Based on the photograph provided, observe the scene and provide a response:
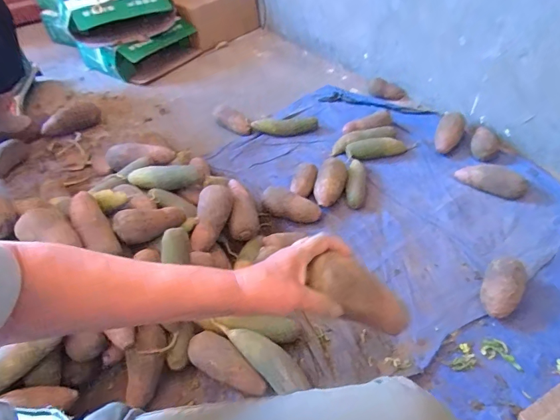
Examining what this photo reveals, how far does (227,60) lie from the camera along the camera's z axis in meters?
1.64

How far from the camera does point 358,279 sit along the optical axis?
0.42 m

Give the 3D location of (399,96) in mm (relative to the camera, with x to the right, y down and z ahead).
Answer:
(403, -382, 1331)

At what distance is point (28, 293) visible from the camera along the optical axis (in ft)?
1.10

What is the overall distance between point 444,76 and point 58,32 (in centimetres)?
140.1

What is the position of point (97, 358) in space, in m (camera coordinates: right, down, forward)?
(-0.338, 0.276, 0.752)

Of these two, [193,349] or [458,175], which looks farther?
[458,175]

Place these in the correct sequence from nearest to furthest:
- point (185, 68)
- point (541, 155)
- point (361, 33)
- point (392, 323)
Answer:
point (392, 323) → point (541, 155) → point (361, 33) → point (185, 68)

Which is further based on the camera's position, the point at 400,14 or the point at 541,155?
the point at 400,14

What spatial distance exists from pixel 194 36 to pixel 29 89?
0.61m

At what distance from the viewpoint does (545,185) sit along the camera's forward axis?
40.54 inches

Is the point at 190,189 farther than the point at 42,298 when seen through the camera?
Yes

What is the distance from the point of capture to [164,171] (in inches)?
36.82

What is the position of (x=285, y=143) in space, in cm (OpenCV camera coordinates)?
(1.9, -20.9, 124.5)

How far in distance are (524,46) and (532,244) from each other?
0.50m

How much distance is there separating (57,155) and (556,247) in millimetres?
1346

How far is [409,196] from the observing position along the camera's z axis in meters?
1.05

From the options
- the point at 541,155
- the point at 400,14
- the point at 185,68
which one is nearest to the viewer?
the point at 541,155

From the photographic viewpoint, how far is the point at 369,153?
1.16 m

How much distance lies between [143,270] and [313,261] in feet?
0.55

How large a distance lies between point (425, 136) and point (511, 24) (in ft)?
1.17

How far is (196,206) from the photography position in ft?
3.06

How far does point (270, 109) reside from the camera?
1.52m
